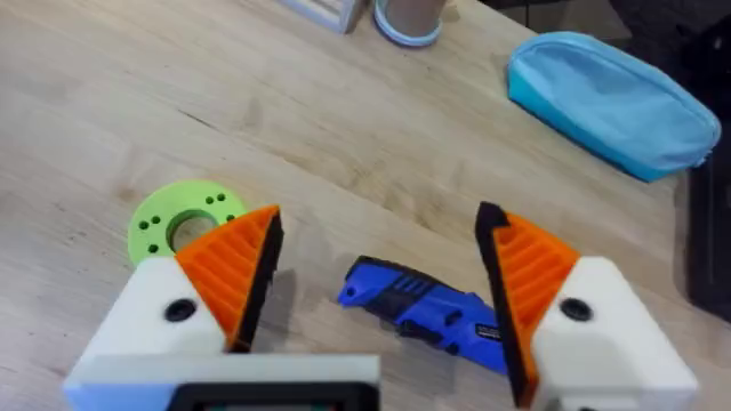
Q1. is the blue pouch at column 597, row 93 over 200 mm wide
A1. no

